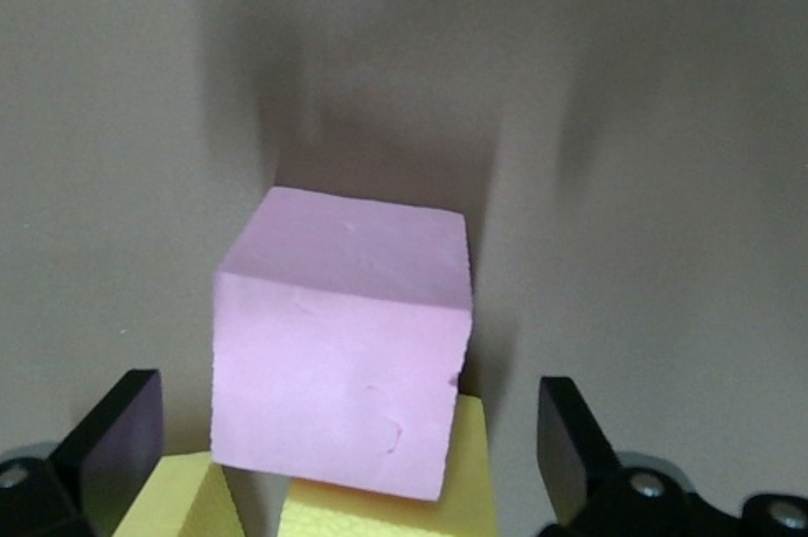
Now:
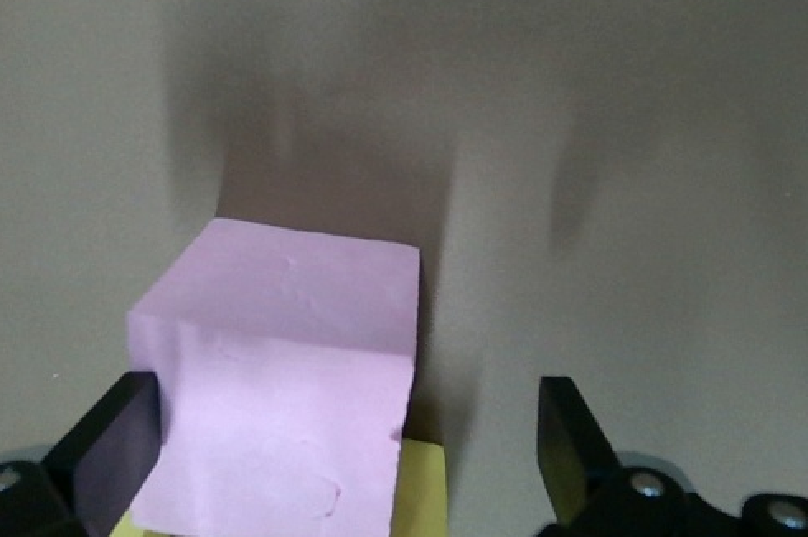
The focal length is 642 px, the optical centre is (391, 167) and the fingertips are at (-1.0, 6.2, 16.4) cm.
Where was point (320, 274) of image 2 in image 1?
[377, 237]
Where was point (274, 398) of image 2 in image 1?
[345, 348]
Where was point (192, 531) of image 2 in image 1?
[265, 466]
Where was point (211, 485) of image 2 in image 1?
[285, 425]
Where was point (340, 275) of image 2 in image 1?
[395, 239]
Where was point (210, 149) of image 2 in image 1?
[262, 122]
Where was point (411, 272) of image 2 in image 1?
[459, 236]
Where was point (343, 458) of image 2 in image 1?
[405, 401]
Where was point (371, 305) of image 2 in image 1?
[428, 265]
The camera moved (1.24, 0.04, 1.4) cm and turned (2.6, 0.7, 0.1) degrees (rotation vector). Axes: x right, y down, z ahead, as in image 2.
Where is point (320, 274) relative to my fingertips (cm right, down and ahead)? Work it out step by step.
Match in image 1: (377, 237)
Lens distortion: small
Without the rotation = (377, 237) rotated by (-2.6, -0.7, -0.1) degrees = (369, 267)
Disparity in x = 369 - 320 = 49 px
Pixels from centre = 369 - 391 = -22 px
Depth = (focal length × move right - pixels from centre × move ahead) / disparity = (642 × 1.24 - (-22) × 1.4) / 49 = (796.08 - (-30.8)) / 49 = 826.88 / 49 = 16.9 cm
Right of the camera = (x - centre x) × depth / focal length = (320 - 391) × 16.9 / 642 = -1.9 cm
Down from the camera = (y - centre y) × depth / focal length = (274 - 167) × 16.9 / 642 = 2.8 cm
Offset = (right, down, depth) - fingertips = (-1.9, 2.8, 16.9) - (-1.0, 6.2, 16.4) = (-0.9, -3.4, 0.5) cm
Between the fingers? no
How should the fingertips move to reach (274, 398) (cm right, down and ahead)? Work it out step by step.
Match in image 1: (345, 348)
Lens distortion: small
Without the rotation = (345, 348) rotated by (-2.6, -0.7, -0.1) degrees = (337, 380)
Disparity in x = 337 - 274 = 63 px
Pixels from centre = 337 - 391 = -54 px
Depth = (focal length × move right - pixels from centre × move ahead) / disparity = (642 × 1.24 - (-54) × 1.4) / 63 = (796.08 - (-75.6)) / 63 = 871.68 / 63 = 13.8 cm
Right of the camera = (x - centre x) × depth / focal length = (274 - 391) × 13.8 / 642 = -2.5 cm
Down from the camera = (y - centre y) × depth / focal length = (398 - 167) × 13.8 / 642 = 5.0 cm
Offset = (right, down, depth) - fingertips = (-2.5, 5.0, 13.8) - (-1.0, 6.2, 16.4) = (-1.5, -1.2, -2.6) cm
Between the fingers? maybe
